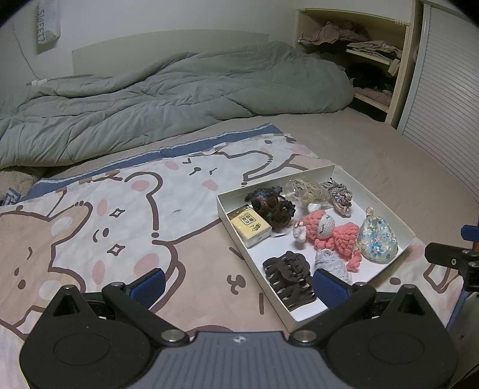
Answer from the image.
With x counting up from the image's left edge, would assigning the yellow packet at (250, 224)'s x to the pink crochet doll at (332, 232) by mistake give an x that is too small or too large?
too small
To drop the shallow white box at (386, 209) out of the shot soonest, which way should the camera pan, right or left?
left
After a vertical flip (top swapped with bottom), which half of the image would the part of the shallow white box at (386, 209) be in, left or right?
right
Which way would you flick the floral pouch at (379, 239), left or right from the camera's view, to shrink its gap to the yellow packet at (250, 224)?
left
